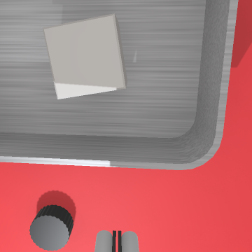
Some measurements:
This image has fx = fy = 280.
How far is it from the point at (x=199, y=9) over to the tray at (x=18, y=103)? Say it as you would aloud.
twelve centimetres
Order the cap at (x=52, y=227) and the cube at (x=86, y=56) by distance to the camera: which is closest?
the cube
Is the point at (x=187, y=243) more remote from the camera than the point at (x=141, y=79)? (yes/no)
yes
